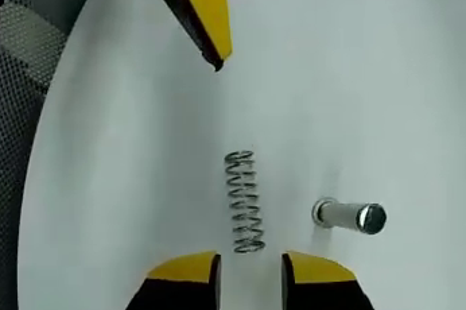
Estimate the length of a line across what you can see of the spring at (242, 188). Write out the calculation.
Real size ~ 5.5 cm
Edge pixels: (238, 151), (250, 251)
Size in pixels = sqrt((250 - 238)**2 + (251 - 151)**2) = 101 px
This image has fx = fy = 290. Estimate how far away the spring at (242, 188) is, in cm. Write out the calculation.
Depth = focal length * real size / size in pixels = 290 * 5.5 / 101 = 15.8 cm
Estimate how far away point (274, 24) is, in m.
0.177
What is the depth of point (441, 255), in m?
0.140
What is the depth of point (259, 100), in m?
0.163
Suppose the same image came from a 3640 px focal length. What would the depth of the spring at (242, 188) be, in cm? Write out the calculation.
Depth = focal length * real size / size in pixels = 3640 * 5.5 / 101 = 198.2 cm
